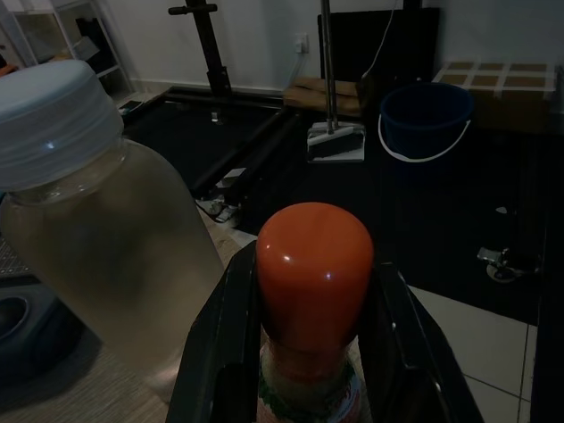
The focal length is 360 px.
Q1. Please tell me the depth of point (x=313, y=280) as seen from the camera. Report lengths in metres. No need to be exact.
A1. 0.07

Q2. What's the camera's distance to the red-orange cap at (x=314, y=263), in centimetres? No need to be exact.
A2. 7

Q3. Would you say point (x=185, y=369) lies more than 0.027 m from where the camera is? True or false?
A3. True

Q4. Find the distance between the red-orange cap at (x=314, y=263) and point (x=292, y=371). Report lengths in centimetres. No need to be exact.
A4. 4

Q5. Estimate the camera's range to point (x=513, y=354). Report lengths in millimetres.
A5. 772

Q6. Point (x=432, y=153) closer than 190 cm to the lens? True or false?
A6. True

